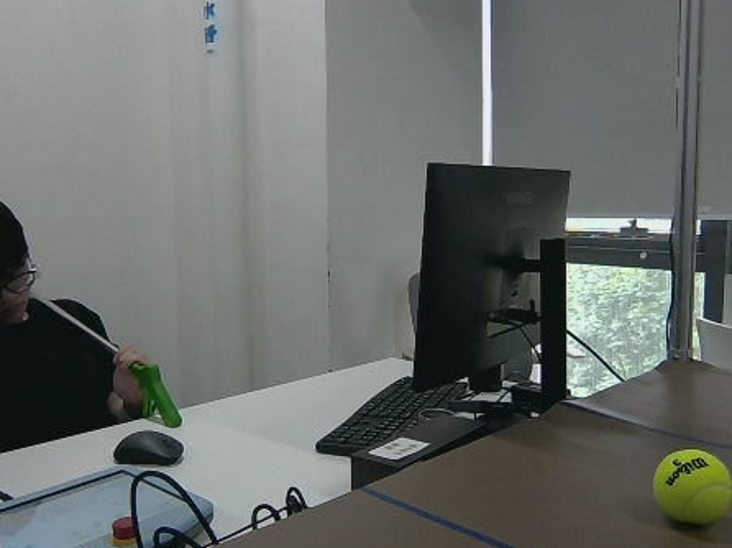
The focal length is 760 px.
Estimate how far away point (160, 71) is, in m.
2.702
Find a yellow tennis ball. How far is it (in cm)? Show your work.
Pixel: (690, 483)
Opposite edges: (692, 450), (692, 522)
Size in the image = 522 - 450 = 72 px
Actual size ≈ 6.5 cm
Distance = focal length · actual size / size in the image = 760 · 6.5 / 72 = 68.6 cm
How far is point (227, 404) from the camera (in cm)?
148.6
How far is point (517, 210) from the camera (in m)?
1.243
